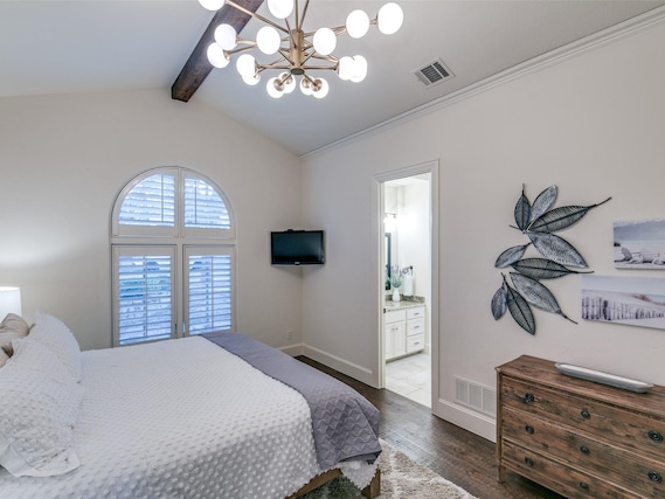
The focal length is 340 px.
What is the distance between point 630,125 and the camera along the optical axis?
6.93 ft

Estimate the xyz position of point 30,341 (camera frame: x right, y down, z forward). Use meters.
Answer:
(-1.70, 0.52, 1.85)

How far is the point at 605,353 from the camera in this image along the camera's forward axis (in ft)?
7.21

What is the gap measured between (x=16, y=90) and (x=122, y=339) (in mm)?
2532

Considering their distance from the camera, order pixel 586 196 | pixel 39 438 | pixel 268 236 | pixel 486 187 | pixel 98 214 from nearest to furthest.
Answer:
pixel 39 438 < pixel 586 196 < pixel 486 187 < pixel 98 214 < pixel 268 236

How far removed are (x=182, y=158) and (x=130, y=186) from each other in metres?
0.66

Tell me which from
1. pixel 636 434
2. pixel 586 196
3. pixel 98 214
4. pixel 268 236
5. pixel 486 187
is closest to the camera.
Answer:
pixel 636 434

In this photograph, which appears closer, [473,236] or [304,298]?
[473,236]

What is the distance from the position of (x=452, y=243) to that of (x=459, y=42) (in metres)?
1.53

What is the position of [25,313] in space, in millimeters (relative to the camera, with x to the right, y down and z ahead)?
(-2910, 608, 3092)

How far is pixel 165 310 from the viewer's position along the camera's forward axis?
3822mm

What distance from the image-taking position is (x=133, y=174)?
3618 mm

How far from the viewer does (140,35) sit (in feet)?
8.68

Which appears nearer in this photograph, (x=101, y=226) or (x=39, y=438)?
(x=39, y=438)

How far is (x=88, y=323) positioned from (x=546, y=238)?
416 centimetres

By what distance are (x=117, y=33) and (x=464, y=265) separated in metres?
3.31

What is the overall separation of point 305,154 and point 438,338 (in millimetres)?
2974

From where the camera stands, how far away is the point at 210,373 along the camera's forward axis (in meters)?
2.25

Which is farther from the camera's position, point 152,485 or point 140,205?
point 140,205

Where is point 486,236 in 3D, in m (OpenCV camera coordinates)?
(1.22, -0.10, 2.78)

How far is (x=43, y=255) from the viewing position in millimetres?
3151

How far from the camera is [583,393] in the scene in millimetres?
1924

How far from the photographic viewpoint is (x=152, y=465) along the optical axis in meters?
1.37
